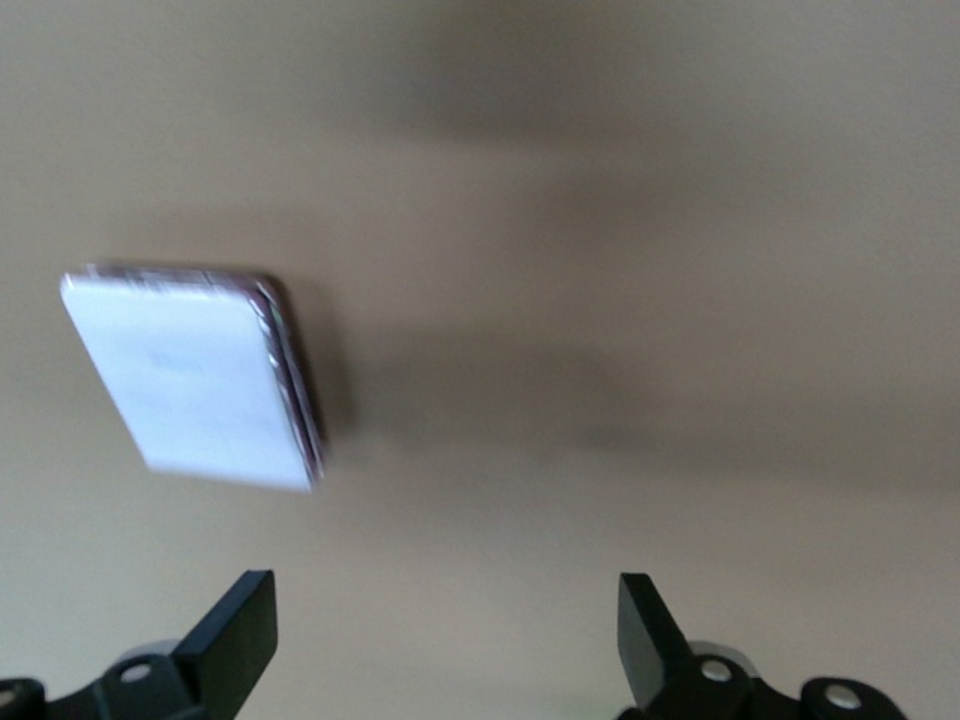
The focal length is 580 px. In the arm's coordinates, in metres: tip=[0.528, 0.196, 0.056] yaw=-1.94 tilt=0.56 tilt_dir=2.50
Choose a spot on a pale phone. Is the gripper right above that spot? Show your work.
Pale phone: pixel (195, 375)
Going straight down, the gripper lands at: (484, 435)
Error right in the image ≈ -0.101 m
Error up in the image ≈ 0.026 m
Image right, in the arm's axes = (cos(yaw), sin(yaw)) = (cos(-1.94), sin(-1.94)) = (-0.361, -0.933)
Image up, in the arm's axes = (-sin(yaw), cos(yaw)) = (0.933, -0.361)
Move = error right · image right + error up · image up = -0.101 · (-0.361, -0.933) + 0.026 · (0.933, -0.361) = (0.061, 0.085) m
Goal = tip + move = (0.528, 0.196) + (0.061, 0.085) = (0.589, 0.281) m
Distance to move = √(0.061² + 0.085²) = 0.105 m
Lined up (within 0.02 m)? 0.105 ≥ 0.02, so no
